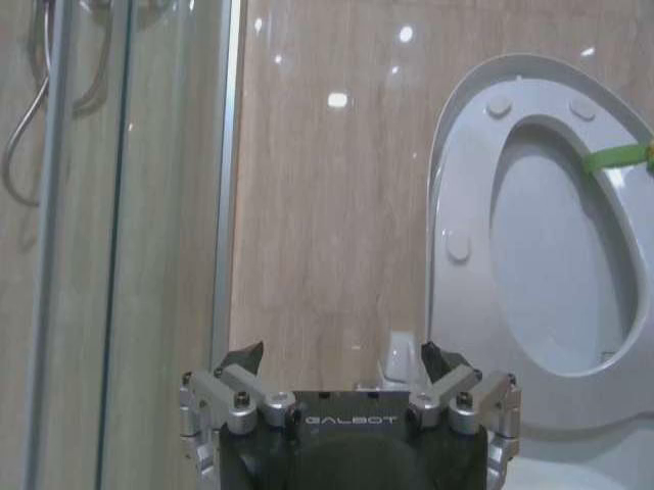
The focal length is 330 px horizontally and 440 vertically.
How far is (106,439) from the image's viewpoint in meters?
0.483

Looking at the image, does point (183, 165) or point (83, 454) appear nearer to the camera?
point (83, 454)

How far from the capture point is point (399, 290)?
0.825m

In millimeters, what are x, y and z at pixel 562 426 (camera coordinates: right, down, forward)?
(327, 186, 466)

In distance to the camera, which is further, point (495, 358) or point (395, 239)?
point (395, 239)

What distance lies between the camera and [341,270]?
836 mm

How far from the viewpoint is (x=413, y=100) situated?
844 mm

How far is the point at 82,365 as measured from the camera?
463mm

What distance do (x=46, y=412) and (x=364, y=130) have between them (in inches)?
28.72

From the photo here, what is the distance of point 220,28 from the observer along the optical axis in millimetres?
835

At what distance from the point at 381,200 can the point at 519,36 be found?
48.0 cm

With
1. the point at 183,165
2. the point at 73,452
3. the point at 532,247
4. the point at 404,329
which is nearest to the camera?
the point at 73,452

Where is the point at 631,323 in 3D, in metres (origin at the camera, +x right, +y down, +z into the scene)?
(0.447, 0.081, 0.492)

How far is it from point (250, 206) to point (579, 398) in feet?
2.400

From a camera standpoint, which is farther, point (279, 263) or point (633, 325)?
point (279, 263)

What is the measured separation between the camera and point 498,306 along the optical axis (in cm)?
45.4

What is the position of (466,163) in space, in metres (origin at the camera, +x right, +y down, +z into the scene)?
(0.208, -0.100, 0.510)

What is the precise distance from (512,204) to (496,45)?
18.73 inches

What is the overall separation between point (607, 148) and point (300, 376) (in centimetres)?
69.4

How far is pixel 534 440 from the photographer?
48.5 cm

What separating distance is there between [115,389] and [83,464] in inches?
3.20

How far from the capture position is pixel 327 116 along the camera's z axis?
0.861 m

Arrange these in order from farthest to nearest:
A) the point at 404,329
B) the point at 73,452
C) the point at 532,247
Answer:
the point at 404,329 > the point at 532,247 > the point at 73,452
